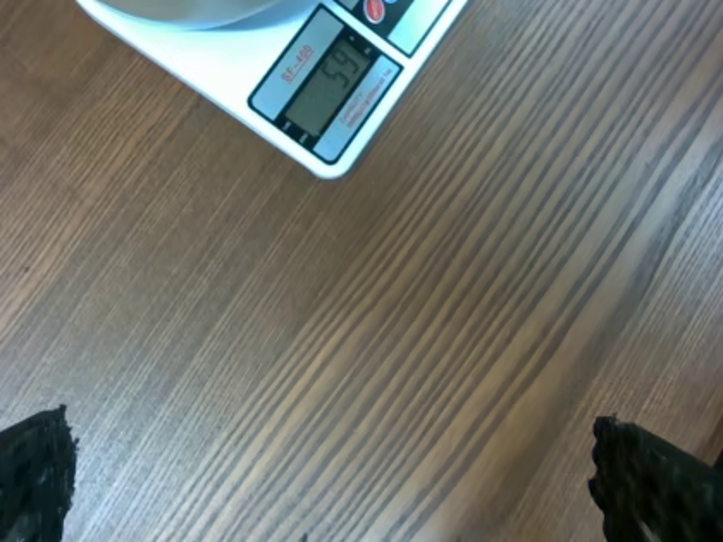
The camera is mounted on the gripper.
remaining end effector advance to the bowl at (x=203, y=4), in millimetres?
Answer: ~167mm
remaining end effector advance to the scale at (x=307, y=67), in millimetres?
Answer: ~227mm
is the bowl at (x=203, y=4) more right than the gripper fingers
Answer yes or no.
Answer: no
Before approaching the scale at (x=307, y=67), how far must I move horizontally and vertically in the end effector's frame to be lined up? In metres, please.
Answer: 0.020m to the left, 0.029m up
